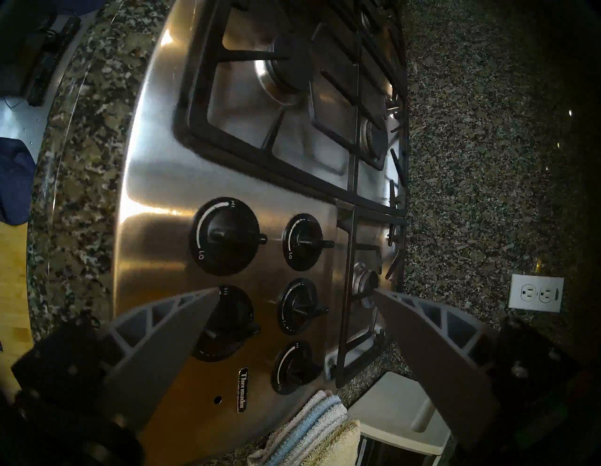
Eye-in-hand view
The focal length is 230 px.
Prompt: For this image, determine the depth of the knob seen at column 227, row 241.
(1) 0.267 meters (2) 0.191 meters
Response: 2

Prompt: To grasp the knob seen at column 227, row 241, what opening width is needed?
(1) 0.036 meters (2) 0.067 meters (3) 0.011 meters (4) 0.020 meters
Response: 2

